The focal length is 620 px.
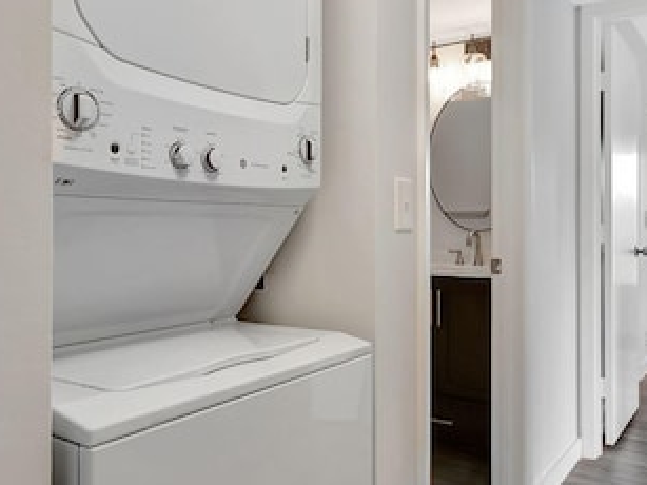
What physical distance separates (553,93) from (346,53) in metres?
1.54

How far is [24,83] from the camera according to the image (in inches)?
30.3

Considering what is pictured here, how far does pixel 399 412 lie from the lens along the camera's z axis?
1.59m

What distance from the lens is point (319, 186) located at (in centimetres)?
150

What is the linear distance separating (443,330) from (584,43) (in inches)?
62.2

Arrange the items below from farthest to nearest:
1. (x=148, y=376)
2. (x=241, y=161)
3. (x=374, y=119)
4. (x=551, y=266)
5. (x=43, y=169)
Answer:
(x=551, y=266)
(x=374, y=119)
(x=241, y=161)
(x=148, y=376)
(x=43, y=169)

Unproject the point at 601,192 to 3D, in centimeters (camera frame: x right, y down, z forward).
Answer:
(138, -25, 303)

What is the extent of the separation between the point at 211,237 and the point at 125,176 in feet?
1.08

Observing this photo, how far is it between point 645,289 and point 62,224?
433 cm

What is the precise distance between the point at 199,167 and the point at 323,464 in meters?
0.62

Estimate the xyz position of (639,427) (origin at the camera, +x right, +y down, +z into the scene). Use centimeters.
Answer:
(177, 102, 345)

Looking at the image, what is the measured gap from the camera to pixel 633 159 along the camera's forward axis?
11.5 ft

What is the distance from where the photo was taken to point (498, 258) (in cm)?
241

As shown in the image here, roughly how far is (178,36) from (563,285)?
2266mm

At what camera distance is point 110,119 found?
100cm

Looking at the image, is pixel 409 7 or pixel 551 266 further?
pixel 551 266

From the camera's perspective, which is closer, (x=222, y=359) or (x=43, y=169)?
(x=43, y=169)

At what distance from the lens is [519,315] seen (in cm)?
238

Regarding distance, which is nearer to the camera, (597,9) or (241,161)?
(241,161)

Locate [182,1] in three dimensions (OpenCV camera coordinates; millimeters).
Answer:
(-257, -443, 1121)

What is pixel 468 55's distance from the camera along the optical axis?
3.54 meters

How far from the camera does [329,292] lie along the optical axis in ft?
5.03

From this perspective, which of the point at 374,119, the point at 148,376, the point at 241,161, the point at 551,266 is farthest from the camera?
the point at 551,266
